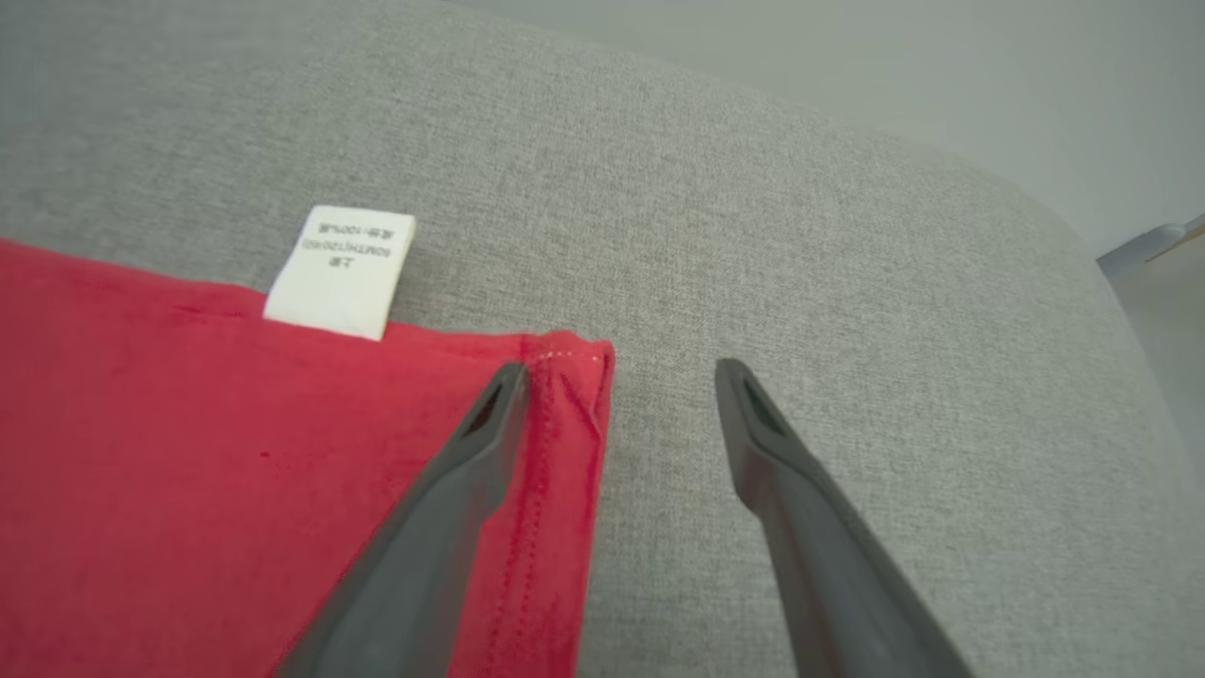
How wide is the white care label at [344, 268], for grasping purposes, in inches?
Around 1.0 in.
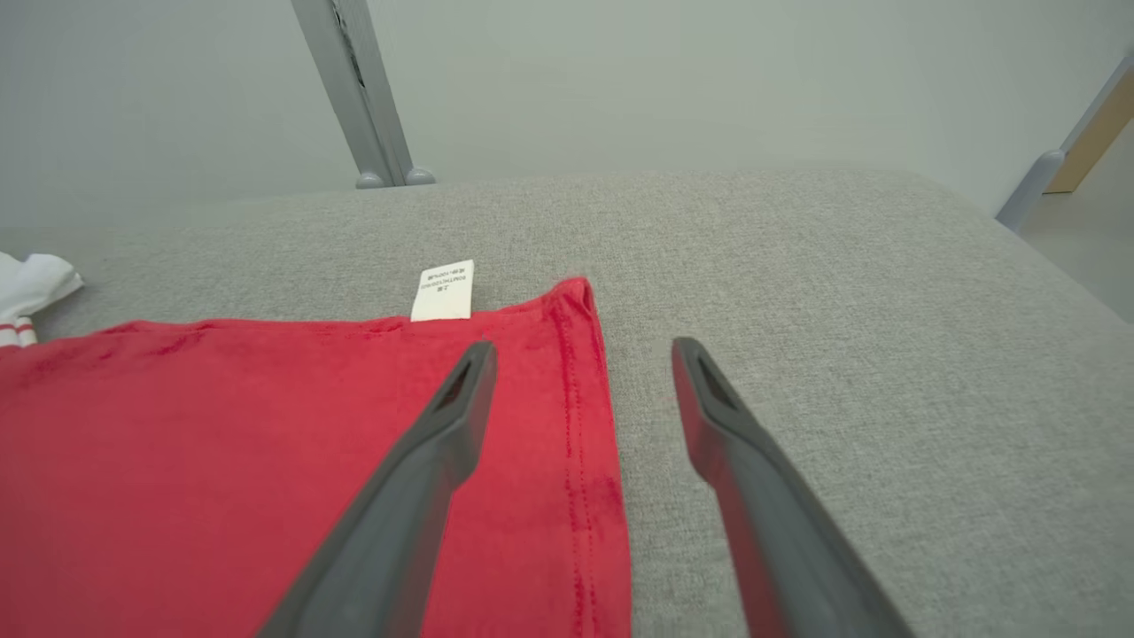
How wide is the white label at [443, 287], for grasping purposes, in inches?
Around 1.0 in.
